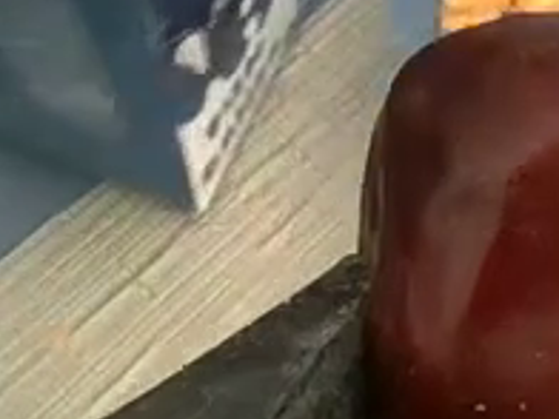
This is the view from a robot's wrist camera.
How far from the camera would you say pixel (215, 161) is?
24.7 centimetres.
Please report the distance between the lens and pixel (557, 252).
8.1 centimetres.
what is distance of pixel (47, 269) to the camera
25.9 centimetres.
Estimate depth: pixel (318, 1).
28.9 centimetres.
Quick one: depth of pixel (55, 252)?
26.0 centimetres.
